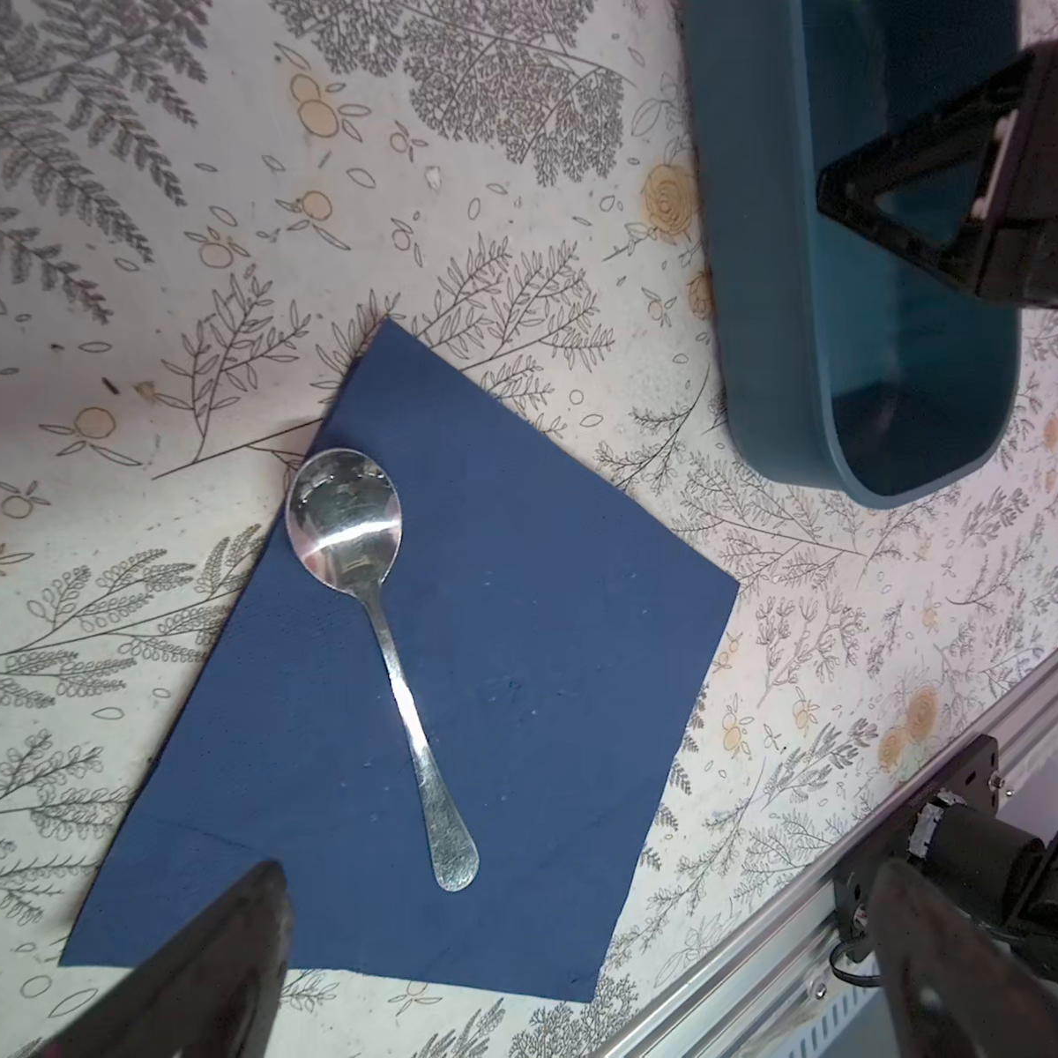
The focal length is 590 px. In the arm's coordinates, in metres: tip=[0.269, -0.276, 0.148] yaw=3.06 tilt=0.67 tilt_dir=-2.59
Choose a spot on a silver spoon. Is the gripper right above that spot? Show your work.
Silver spoon: pixel (340, 504)
Where the gripper would land: (367, 681)
Gap right in the picture ≈ -0.009 m
Gap up in the picture ≈ 0.058 m
Picture right, in the arm's axes = (cos(yaw), sin(yaw)) = (cos(3.06), sin(3.06)) = (-0.997, 0.082)
Picture up, in the arm's axes = (-sin(yaw), cos(yaw)) = (-0.082, -0.997)
Move = gap right × picture right + gap up × picture up = -0.009 × (-0.997, 0.082) + 0.058 × (-0.082, -0.997) = (0.004, -0.059) m
Target = tip + move = (0.269, -0.276) + (0.004, -0.059) = (0.273, -0.335) m
Length of the move = √(0.004² + (-0.059)²) = 0.059 m
Lined up (within 0.02 m)? 0.059 ≥ 0.02, so no
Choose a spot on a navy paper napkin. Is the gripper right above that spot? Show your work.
Navy paper napkin: pixel (558, 611)
Where the gripper would land: (367, 681)
Gap right in the picture ≈ 0.077 m
Gap up in the picture ≈ 0.016 m
Picture right, in the arm's axes = (cos(yaw), sin(yaw)) = (cos(3.06), sin(3.06)) = (-0.997, 0.082)
Picture up, in the arm's axes = (-sin(yaw), cos(yaw)) = (-0.082, -0.997)
Move = gap right × picture right + gap up × picture up = 0.077 × (-0.997, 0.082) + 0.016 × (-0.082, -0.997) = (-0.078, -0.010) m
Target = tip + move = (0.269, -0.276) + (-0.078, -0.010) = (0.191, -0.286) m
Length of the move = √((-0.078)² + (-0.010)²) = 0.079 m
Lined up (within 0.02 m)? 0.079 ≥ 0.02, so no
